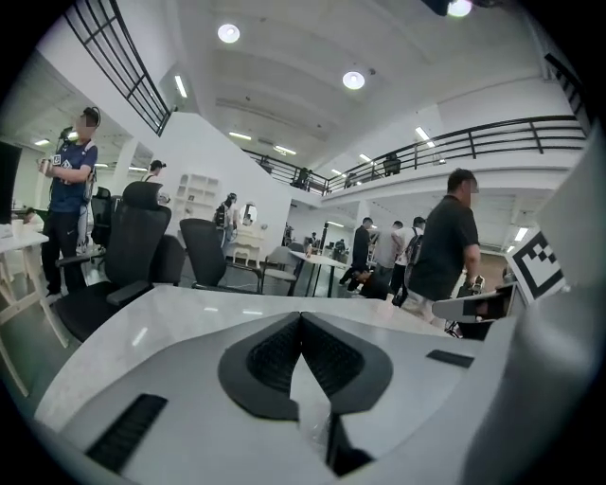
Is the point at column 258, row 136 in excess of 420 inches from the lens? no
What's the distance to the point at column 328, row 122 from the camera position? around 413.3 centimetres
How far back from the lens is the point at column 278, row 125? around 472.8 centimetres
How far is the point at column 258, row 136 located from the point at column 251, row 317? around 749.4 centimetres
